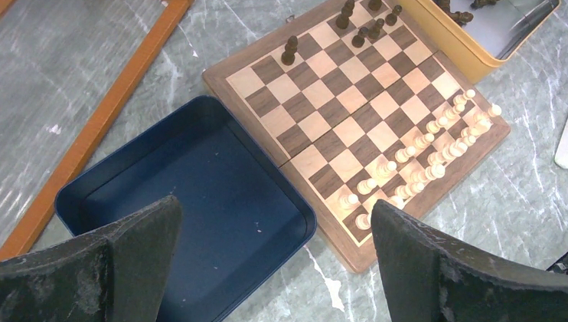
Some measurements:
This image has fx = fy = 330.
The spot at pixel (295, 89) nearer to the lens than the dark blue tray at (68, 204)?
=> No
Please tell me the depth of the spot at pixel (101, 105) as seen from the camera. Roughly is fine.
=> Roughly 14 in from the viewpoint.
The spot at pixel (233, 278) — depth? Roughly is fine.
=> I'd say 14 in.
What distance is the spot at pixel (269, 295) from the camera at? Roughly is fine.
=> 14 in from the camera.
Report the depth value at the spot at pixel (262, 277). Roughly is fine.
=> About 14 in from the camera.
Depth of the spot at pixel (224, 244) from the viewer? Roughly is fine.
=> Depth: 14 in.
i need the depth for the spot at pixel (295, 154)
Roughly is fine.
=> Depth: 15 in.
